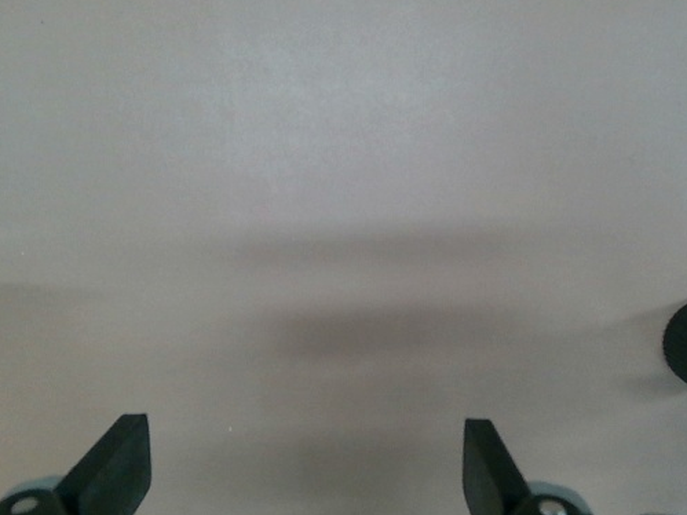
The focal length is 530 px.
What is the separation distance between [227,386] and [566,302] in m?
0.340

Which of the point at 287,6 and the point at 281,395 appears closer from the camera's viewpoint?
the point at 287,6

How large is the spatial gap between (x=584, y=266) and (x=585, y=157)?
0.103 meters

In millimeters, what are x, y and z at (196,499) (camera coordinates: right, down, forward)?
(-151, 247, 554)

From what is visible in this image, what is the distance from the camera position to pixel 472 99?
47.7 cm

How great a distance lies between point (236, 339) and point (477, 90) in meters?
0.326

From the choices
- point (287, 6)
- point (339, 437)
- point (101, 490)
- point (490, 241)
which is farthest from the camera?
point (339, 437)

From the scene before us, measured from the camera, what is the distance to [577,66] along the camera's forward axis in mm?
471

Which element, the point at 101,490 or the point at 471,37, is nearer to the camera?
the point at 101,490

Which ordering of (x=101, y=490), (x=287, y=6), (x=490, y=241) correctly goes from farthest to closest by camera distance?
(x=490, y=241), (x=287, y=6), (x=101, y=490)

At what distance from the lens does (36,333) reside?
0.520 m

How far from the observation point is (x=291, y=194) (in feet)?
1.621

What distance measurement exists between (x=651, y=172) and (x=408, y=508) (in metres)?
0.409

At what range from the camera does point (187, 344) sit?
0.522m

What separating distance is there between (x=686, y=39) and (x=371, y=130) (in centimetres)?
29.6

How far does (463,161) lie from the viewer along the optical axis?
1.601ft

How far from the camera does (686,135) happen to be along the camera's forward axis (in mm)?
483

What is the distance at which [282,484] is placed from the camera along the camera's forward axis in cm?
55.1

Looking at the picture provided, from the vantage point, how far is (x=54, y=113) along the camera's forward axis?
0.480 metres

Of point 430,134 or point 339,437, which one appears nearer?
point 430,134

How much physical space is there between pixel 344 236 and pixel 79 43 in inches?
11.64

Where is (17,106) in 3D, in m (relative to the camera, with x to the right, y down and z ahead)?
(-0.298, -0.138, 0.478)

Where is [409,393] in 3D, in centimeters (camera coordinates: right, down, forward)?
(6.5, 13.4, 53.2)
